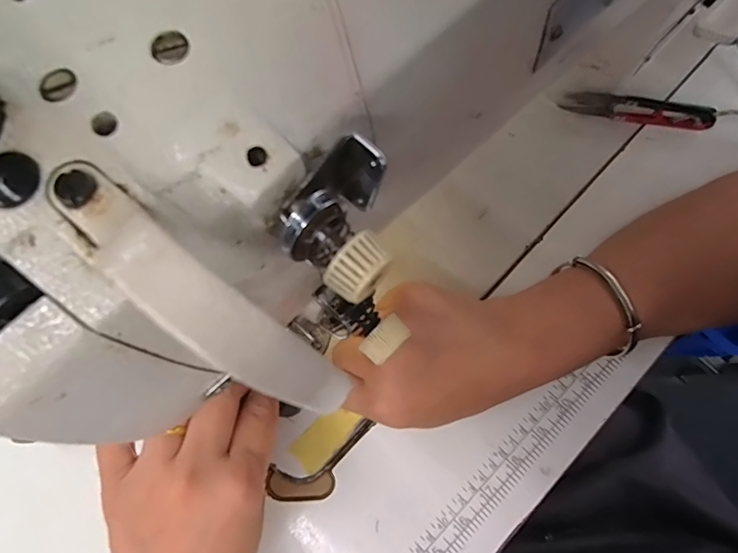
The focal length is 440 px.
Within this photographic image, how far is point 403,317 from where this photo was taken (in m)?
0.224

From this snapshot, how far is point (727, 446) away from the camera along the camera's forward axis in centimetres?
106.7

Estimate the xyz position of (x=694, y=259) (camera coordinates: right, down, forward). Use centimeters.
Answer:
(17.5, -0.9, 23.4)

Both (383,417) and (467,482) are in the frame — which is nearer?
(383,417)

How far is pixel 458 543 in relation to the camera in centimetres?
26.5

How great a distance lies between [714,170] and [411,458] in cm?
30.8

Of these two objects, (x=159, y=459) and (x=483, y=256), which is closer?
(x=159, y=459)

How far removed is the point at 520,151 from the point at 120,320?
30.8 cm

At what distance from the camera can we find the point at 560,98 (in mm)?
331

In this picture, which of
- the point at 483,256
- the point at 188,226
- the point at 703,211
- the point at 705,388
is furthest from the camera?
the point at 705,388

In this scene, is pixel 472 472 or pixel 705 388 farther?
pixel 705 388

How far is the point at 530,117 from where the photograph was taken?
33.4 centimetres

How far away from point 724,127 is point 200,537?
42.5 centimetres

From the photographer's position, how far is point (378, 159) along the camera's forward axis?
0.312 feet

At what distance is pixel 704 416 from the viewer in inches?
43.00

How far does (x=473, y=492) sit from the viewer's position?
0.273 m

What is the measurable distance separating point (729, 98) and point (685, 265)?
0.198 m

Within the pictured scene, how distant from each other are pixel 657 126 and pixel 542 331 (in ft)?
0.677

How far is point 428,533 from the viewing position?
0.268m

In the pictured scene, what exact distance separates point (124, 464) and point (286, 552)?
0.120 meters

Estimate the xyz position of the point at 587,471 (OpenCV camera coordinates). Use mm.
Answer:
(211, 188, 406)

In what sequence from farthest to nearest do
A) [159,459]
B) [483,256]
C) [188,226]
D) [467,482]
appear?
[483,256]
[467,482]
[159,459]
[188,226]

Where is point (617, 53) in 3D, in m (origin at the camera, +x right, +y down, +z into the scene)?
(0.158, -0.140, 0.287)
